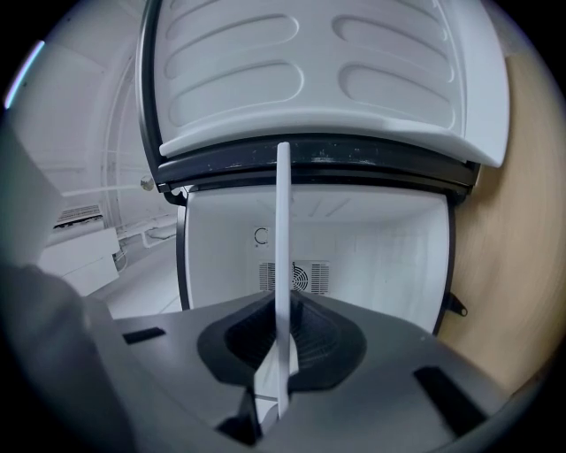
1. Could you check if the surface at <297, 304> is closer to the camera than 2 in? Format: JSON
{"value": false}
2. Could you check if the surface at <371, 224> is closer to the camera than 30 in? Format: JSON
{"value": true}
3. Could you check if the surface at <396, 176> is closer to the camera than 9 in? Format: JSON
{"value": true}
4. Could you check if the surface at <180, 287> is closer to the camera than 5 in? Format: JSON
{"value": false}
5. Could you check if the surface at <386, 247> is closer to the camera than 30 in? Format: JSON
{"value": true}
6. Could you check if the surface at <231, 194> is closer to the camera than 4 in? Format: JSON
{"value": false}
